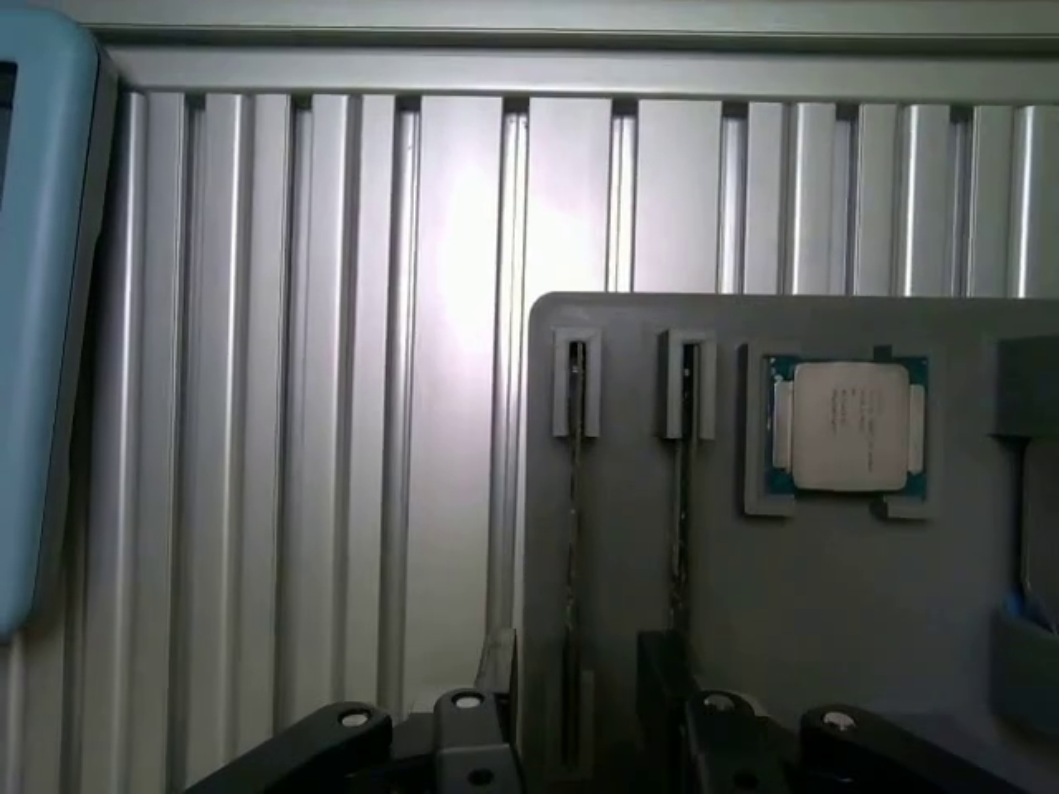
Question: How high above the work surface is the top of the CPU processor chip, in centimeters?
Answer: 2.2

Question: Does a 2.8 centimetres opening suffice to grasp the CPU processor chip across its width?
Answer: no

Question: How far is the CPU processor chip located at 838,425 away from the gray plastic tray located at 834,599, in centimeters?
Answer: 6.2

